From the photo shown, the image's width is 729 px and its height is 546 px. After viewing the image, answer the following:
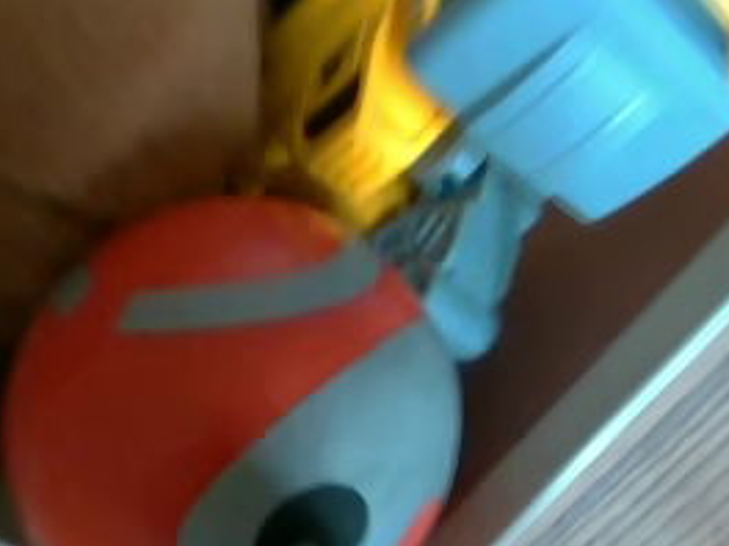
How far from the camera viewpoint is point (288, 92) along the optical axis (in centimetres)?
14.6

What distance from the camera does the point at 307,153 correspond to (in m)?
0.140

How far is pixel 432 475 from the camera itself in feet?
0.380

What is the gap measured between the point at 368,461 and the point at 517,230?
0.053 m

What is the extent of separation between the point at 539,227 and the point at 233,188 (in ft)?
0.176

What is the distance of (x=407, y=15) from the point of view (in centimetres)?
12.9

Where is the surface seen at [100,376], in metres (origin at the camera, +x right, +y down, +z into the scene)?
(-0.032, 0.012, 0.107)

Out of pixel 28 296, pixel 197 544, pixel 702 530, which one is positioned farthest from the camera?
pixel 702 530

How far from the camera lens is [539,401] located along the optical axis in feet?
0.454

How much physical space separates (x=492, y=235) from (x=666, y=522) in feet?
0.541

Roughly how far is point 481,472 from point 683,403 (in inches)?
5.09

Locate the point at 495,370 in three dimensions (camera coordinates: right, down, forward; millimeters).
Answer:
(22, 16, 149)

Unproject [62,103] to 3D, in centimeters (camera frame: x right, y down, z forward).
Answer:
(-3.9, -2.2, 11.8)

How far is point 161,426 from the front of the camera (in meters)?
0.104

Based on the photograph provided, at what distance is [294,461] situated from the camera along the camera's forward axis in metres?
0.103

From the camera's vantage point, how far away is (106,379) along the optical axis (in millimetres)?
106

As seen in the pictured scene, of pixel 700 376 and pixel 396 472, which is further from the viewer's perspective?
pixel 700 376

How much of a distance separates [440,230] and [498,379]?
2.7 centimetres

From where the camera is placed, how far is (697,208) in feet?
0.443

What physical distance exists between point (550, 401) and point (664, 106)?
0.046 metres

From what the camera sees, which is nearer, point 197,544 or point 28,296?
point 197,544

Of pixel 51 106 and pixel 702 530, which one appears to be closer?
pixel 51 106

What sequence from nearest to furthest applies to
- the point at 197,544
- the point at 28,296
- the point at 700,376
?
the point at 197,544 < the point at 28,296 < the point at 700,376
